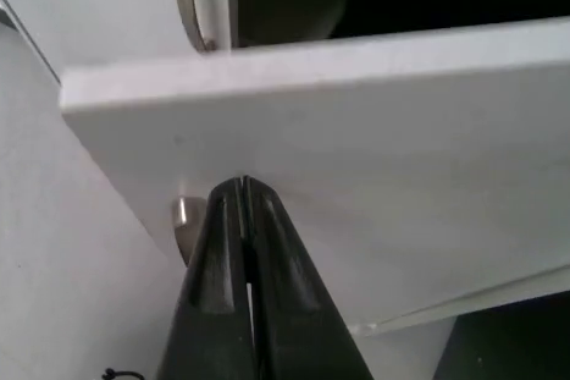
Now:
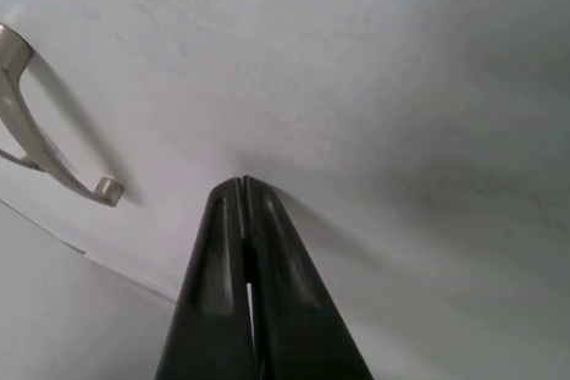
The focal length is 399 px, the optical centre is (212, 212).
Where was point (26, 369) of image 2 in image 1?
[84, 307]
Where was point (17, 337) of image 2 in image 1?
[80, 279]
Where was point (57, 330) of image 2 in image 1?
[115, 277]
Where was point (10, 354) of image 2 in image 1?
[72, 293]
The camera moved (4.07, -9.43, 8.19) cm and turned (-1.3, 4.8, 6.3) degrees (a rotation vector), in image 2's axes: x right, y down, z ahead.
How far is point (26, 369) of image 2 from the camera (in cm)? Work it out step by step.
Same point in image 1: (84, 307)
Lens distortion: small
Corrected for the turn = (84, 307) rotated by (1.3, -4.8, -6.3) degrees = (58, 316)
Shift in y = 316 - 369 = -53 px
Pixels from centre = 316 - 212 = 104 px
Depth = (focal length * move down - pixels from centre * move ahead) / shift = (399 * (-9.43) - 104 * 8.19) / (-53) = (-3762.57 - 851.76) / (-53) = -4614.33 / (-53) = 87.1 cm
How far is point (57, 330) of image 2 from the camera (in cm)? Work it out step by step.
Same point in image 1: (115, 277)
Lens distortion: small
Corrected for the turn = (115, 277) rotated by (1.3, -4.8, -6.3) degrees = (87, 281)
Shift in y = 281 - 330 = -49 px
Pixels from centre = 281 - 212 = 69 px
Depth = (focal length * move down - pixels from centre * move ahead) / shift = (399 * (-9.43) - 69 * 8.19) / (-49) = (-3762.57 - 565.11) / (-49) = -4327.68 / (-49) = 88.3 cm
